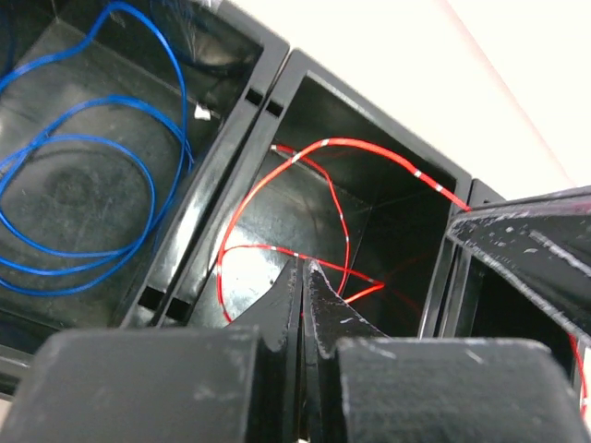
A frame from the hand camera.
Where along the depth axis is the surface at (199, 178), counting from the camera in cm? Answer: 13.5 cm
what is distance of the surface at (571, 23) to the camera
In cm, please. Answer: 32.9 cm
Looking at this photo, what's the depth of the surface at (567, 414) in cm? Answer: 2.9 cm
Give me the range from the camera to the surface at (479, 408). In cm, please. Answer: 3.0 cm
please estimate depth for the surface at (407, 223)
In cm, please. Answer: 21.8 cm
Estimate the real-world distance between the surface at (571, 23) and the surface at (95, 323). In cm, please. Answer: 44.9 cm
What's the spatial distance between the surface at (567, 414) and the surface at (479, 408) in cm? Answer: 0.7 cm
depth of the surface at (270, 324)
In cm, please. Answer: 8.2 cm
